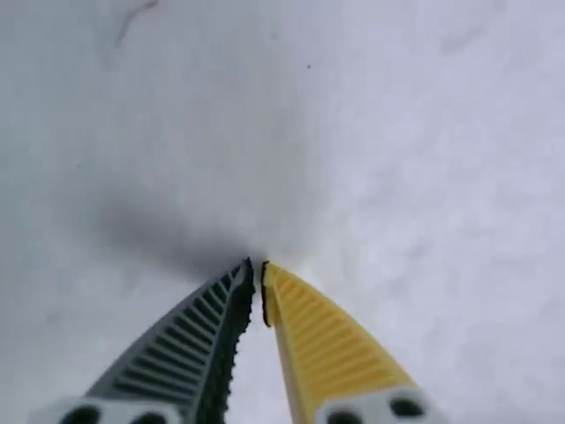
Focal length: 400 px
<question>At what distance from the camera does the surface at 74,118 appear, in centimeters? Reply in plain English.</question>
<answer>The distance from the camera to the surface at 74,118 is 11.8 cm.</answer>
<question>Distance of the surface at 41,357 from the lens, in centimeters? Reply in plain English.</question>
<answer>Relative to the camera, the surface at 41,357 sits at a depth of 13.2 cm.</answer>
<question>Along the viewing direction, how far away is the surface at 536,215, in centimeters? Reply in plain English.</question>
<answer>Measured from the camera, the surface at 536,215 is 13.7 cm away.</answer>
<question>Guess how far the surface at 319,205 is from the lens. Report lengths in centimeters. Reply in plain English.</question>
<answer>The surface at 319,205 is at a depth of 12.6 cm.</answer>
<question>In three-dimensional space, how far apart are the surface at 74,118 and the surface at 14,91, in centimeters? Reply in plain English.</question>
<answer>The 3D distance between the surface at 74,118 and the surface at 14,91 comes to 1.8 cm.</answer>
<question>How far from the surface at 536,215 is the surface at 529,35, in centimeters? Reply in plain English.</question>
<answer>In the real scene, the surface at 529,35 and the surface at 536,215 are separated by 5.9 cm, point to point.</answer>
